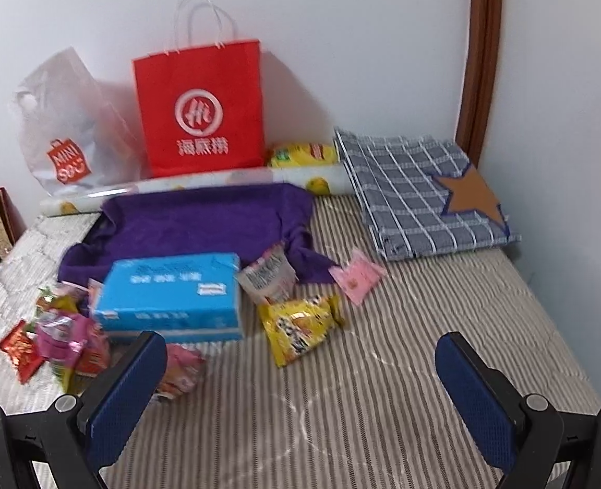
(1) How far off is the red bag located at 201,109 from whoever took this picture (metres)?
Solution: Roughly 0.510 metres from the viewpoint.
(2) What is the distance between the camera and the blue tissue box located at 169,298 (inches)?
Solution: That's 11.6 inches.
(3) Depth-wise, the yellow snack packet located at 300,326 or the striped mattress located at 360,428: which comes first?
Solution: I'd say the striped mattress.
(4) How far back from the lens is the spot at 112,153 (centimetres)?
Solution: The depth is 52.1 centimetres.
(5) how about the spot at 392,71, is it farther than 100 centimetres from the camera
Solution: no
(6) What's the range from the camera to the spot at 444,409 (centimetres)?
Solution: 25.5 centimetres from the camera.
